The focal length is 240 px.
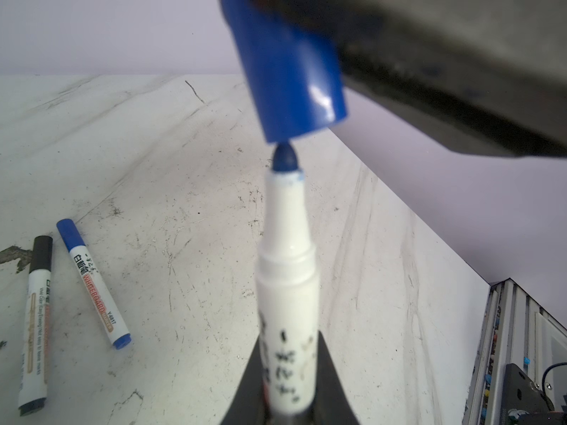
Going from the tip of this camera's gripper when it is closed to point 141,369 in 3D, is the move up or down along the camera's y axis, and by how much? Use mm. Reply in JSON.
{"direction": "down", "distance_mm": 80}

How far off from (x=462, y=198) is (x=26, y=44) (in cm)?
78.9

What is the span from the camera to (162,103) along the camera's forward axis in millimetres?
428

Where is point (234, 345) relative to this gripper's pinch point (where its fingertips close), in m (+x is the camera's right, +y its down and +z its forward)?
(-0.054, 0.080, 0.158)

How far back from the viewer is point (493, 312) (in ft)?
1.461

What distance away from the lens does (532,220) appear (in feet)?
1.471

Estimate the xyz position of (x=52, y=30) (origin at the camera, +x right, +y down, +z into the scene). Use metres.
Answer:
(-0.321, -0.237, 0.342)

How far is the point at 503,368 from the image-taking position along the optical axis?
365mm

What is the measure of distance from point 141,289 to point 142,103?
30.5 centimetres

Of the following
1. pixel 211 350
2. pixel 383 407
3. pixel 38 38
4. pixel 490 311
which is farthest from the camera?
pixel 490 311

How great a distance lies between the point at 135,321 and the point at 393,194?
1.687 ft

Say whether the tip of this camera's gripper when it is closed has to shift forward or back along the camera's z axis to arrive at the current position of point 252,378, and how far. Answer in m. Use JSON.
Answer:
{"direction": "back", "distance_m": 0.033}

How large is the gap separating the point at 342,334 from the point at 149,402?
0.687 feet

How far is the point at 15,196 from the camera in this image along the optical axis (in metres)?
0.261

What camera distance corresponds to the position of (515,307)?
0.461 metres

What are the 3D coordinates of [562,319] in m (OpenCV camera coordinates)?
(0.573, 0.206, 0.472)

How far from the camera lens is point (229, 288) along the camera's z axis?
0.936 ft

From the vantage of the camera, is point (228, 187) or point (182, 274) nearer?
point (182, 274)

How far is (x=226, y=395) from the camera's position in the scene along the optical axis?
0.746 feet

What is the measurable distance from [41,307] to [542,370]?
2.238 feet

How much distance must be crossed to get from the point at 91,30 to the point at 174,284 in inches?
15.15

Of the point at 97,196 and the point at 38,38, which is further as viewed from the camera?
the point at 38,38

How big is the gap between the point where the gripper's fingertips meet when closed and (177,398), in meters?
0.184

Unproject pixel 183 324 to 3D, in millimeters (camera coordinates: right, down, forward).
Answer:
(-101, 106, 248)

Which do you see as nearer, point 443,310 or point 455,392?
point 455,392

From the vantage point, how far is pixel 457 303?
0.411m

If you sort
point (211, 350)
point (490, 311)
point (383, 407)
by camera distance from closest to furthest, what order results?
1. point (211, 350)
2. point (383, 407)
3. point (490, 311)
